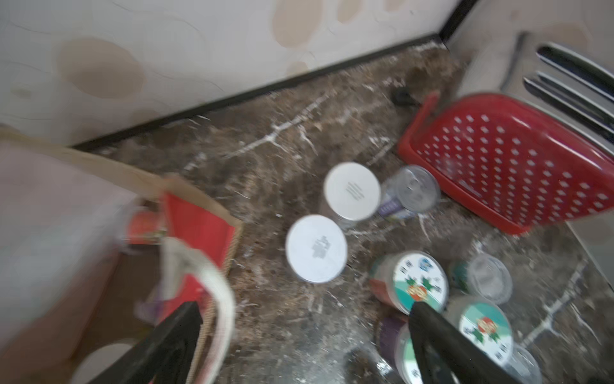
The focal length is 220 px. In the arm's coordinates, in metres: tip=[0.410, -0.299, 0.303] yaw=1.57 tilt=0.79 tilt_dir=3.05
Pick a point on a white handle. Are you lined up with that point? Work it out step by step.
White handle: at (177, 253)
Where the gripper would land if lowered vertically: (290, 280)
Offset right in the image ~ -0.083 m
Offset up in the image ~ 0.027 m
Image right, in the arm's axes = (cos(yaw), sin(yaw)) = (cos(1.57), sin(1.57)) = (0.001, 1.000)
Image up, in the arm's axes = (-sin(yaw), cos(yaw)) = (-1.000, 0.001)
Move = offset right * image right + offset up * image up = -0.083 * (0.001, 1.000) + 0.027 * (-1.000, 0.001) = (-0.027, -0.083) m
New position = tip + move = (0.410, -0.299) + (-0.027, -0.083) = (0.383, -0.382) m
Distance to move = sqrt((-0.027)**2 + (-0.083)**2) = 0.087 m
Lined up (within 0.02 m)? 0.087 >= 0.02, so no
